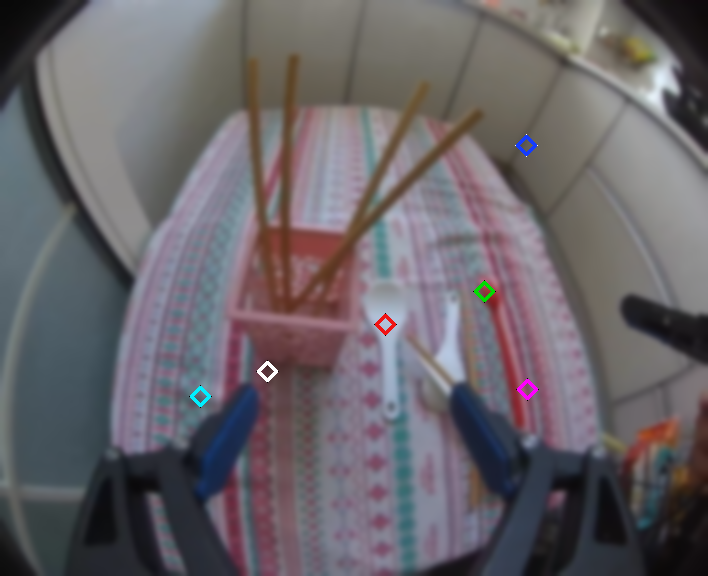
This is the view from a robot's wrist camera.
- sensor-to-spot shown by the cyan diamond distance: 8.1in
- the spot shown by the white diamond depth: 9.1in
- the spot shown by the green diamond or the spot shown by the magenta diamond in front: the spot shown by the magenta diamond
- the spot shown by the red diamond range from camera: 10.6in
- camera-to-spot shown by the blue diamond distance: 34.6in
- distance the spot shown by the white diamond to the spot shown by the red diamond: 4.8in
